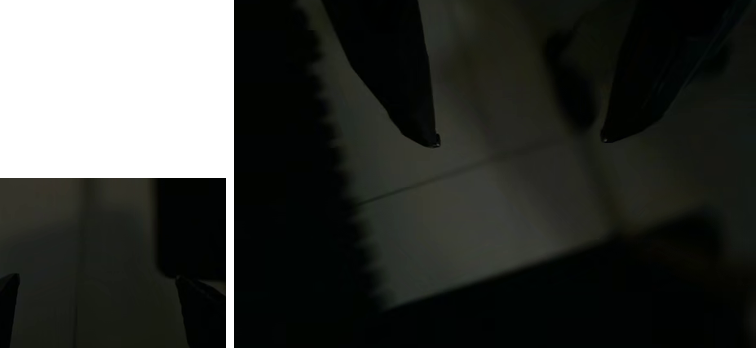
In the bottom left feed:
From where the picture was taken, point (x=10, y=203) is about 78.2 cm away.
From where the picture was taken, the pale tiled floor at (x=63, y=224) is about 78.3 cm away.
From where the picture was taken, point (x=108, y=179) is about 83.6 cm away.
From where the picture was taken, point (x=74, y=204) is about 80.4 cm away.
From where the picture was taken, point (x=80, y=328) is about 67.9 cm away.
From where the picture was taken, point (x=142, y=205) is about 82.0 cm away.
